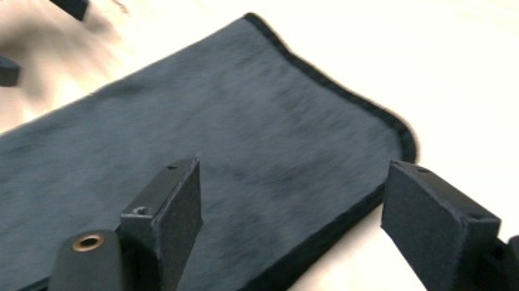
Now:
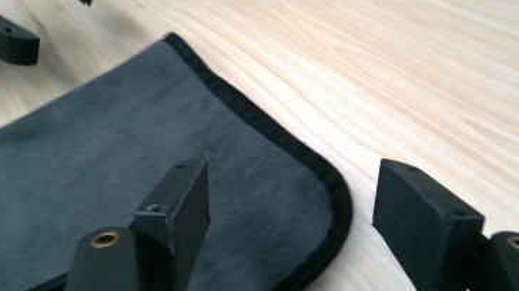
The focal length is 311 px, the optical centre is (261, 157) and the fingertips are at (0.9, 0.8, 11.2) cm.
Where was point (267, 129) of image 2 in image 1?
[339, 90]
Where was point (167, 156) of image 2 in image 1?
[256, 109]
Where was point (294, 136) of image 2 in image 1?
[361, 96]
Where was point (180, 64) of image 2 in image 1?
[259, 38]
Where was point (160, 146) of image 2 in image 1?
[248, 101]
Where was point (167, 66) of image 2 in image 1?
[248, 39]
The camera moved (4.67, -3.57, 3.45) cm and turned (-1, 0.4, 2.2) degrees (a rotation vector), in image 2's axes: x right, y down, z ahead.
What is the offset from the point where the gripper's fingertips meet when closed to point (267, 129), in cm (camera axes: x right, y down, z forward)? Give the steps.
Match in image 1: (339, 90)
Lens distortion: small
Corrected for the turn = (339, 90) rotated by (1, -0.4, -2.2) degrees = (334, 82)
Shift in x = 334 - 267 = 67 px
Pixels from centre = 334 - 261 = 73 px
Depth = (focal length * move right - pixels from centre * move ahead) / shift = (311 * 4.67 - 73 * 3.45) / 67 = (1452.37 - 251.85) / 67 = 1200.52 / 67 = 17.9 cm
Right of the camera = (x - centre x) * depth / focal length = (267 - 261) * 17.9 / 311 = 0.3 cm
Down from the camera = (y - centre y) * depth / focal length = (129 - 157) * 17.9 / 311 = -1.6 cm
Offset = (right, down, depth) - fingertips = (0.3, -1.6, 17.9) - (0.9, 0.8, 11.2) = (-0.6, -2.4, 6.7) cm
Is that point where the fingertips would close? no
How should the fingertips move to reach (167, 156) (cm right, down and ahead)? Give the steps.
Match in image 1: (256, 109)
Lens distortion: small
Corrected for the turn = (256, 109) rotated by (1, -0.4, -2.2) degrees = (252, 104)
Shift in x = 252 - 167 = 85 px
Pixels from centre = 252 - 261 = -9 px
Depth = (focal length * move right - pixels from centre * move ahead) / shift = (311 * 4.67 - (-9) * 3.45) / 85 = (1452.37 - (-31.05)) / 85 = 1483.42 / 85 = 17.5 cm
Right of the camera = (x - centre x) * depth / focal length = (167 - 261) * 17.5 / 311 = -5.3 cm
Down from the camera = (y - centre y) * depth / focal length = (156 - 157) * 17.5 / 311 = -0.1 cm
Offset = (right, down, depth) - fingertips = (-5.3, -0.1, 17.5) - (0.9, 0.8, 11.2) = (-6.2, -0.9, 6.3) cm
Is that point where the fingertips would close? no
